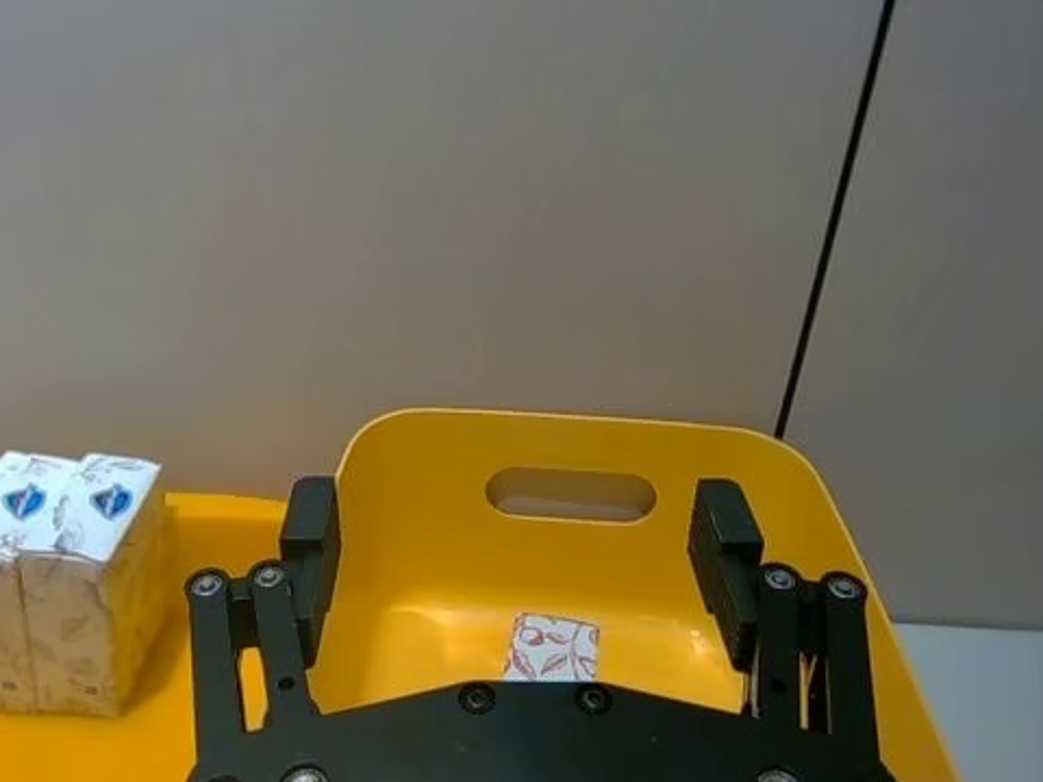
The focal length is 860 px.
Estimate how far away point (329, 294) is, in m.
0.37
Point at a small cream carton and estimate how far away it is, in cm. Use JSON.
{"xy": [96, 583], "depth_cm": 32.9}
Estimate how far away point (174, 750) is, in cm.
36.6
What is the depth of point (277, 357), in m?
0.39
